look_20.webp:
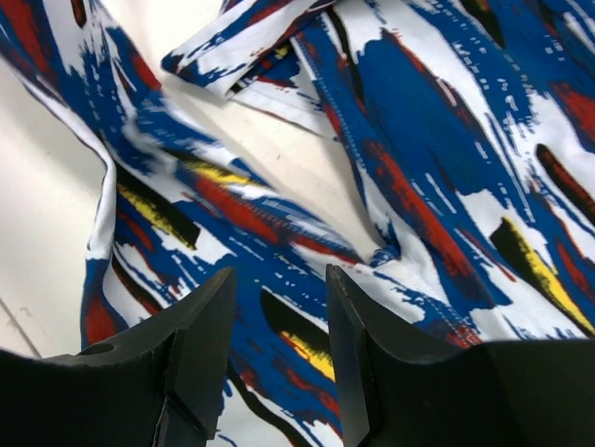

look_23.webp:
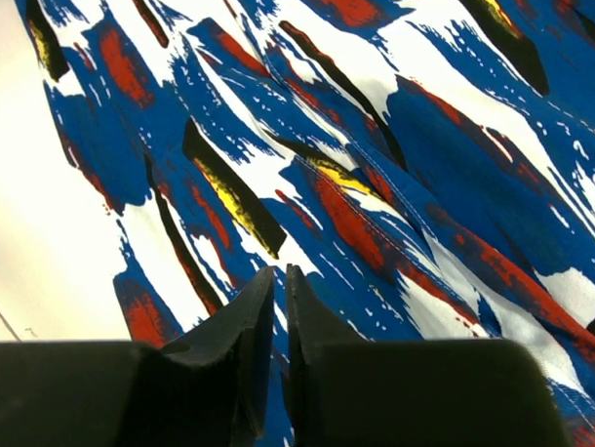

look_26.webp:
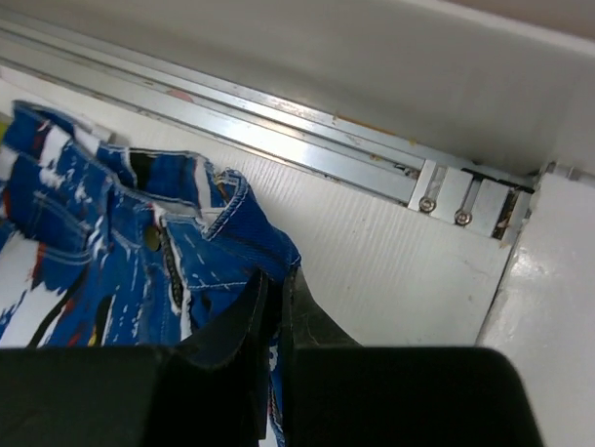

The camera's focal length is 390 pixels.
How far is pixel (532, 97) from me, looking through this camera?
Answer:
roughly 231 mm
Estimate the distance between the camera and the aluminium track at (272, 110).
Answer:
roughly 350 mm
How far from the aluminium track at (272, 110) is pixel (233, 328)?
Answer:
roughly 292 mm
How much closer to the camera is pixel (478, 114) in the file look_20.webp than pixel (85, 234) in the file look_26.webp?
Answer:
52 mm
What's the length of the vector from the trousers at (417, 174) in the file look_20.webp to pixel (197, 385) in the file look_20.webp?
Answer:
roughly 238 mm
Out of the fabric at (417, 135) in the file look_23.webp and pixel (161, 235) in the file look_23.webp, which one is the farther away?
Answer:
pixel (161, 235) in the file look_23.webp
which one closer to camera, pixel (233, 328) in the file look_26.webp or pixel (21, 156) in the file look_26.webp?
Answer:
pixel (233, 328) in the file look_26.webp
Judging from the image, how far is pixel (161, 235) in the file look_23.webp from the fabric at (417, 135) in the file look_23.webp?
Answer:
roughly 203 mm
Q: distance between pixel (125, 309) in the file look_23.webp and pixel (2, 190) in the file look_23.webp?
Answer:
roughly 194 mm
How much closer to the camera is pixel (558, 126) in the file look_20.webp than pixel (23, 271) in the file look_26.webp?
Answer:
68 mm
